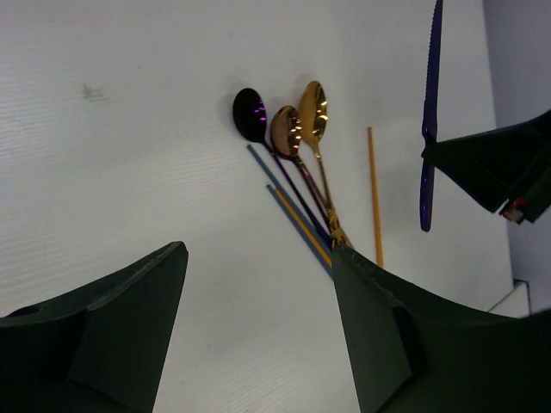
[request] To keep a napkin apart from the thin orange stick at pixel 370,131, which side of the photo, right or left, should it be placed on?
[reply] Left
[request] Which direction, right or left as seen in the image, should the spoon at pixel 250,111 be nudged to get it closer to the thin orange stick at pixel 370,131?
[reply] Right
